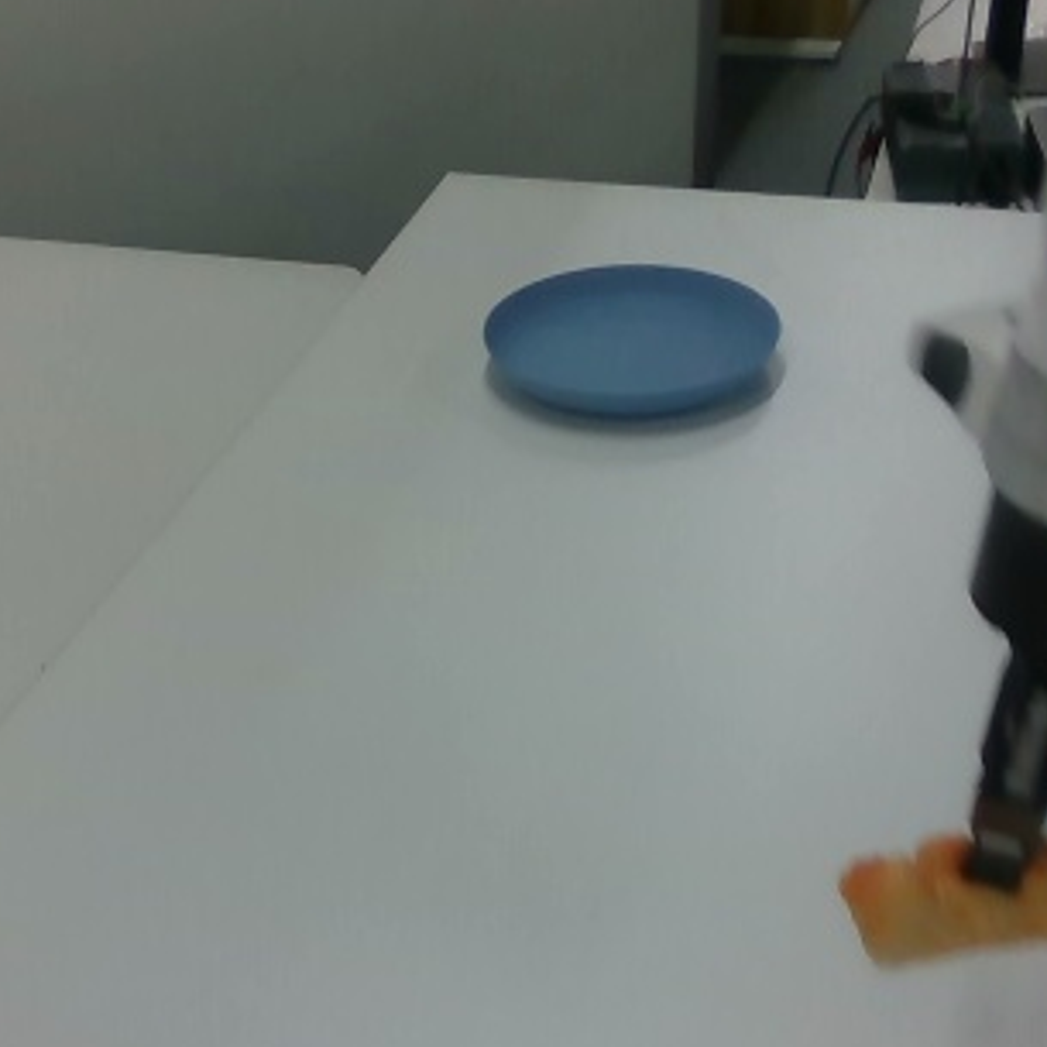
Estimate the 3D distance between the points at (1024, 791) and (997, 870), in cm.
9.2
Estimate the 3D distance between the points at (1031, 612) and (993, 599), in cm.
1.6
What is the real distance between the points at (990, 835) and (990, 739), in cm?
4.7
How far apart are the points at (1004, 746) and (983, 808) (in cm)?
3.7
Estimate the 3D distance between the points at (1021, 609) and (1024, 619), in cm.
0.4
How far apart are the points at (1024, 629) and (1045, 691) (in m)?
0.025
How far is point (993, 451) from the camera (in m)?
0.709
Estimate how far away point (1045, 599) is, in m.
0.716
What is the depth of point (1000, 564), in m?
0.726
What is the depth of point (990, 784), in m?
0.740
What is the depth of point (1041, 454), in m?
0.684
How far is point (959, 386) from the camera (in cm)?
73.4
